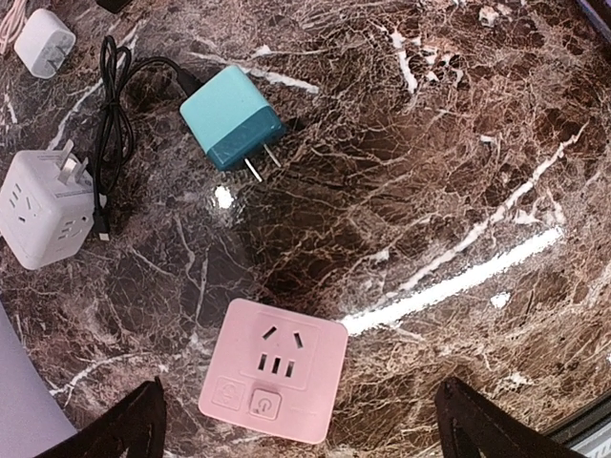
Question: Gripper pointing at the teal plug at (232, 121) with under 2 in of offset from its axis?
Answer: No.

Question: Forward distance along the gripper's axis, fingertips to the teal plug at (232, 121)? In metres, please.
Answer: 0.101 m.

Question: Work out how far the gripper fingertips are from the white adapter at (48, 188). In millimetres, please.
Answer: 176 mm.

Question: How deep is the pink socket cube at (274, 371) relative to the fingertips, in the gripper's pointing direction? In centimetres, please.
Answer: 3.7 cm.

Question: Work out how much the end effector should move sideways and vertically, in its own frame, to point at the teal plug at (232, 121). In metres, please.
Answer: 0.035 m left, 0.073 m up.

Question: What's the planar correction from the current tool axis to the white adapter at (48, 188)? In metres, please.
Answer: 0.147 m left, 0.048 m up.

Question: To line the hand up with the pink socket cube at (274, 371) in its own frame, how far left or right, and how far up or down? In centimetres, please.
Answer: 1.3 cm left, 2.7 cm down.

